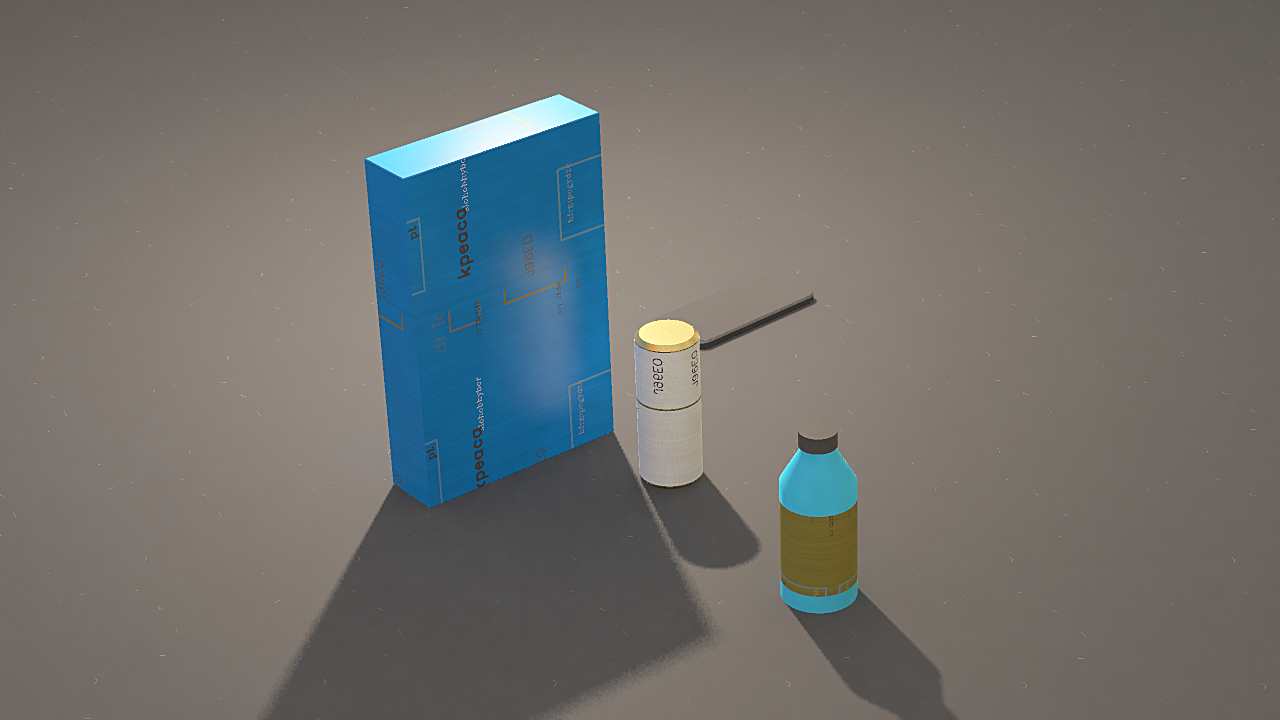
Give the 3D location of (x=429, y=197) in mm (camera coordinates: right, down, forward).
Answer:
(-164, -127, 2154)

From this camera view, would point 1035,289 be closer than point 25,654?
No

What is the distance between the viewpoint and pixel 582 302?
7.532ft

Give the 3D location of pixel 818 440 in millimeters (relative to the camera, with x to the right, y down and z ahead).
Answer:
(133, 60, 2057)

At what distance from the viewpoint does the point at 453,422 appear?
2.25 m

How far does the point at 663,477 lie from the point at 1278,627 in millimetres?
512

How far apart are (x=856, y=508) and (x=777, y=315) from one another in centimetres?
48.3

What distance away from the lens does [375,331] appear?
2.56m

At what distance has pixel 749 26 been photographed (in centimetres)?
321.0

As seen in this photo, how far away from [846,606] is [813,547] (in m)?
0.06

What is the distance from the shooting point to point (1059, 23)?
10.444 ft

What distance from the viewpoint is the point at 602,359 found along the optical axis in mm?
2333

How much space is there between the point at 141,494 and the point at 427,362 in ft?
0.94

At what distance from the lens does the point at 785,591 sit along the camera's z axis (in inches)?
83.49

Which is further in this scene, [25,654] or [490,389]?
[490,389]

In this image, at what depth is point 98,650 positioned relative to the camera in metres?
2.10

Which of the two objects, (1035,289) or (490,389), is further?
(1035,289)
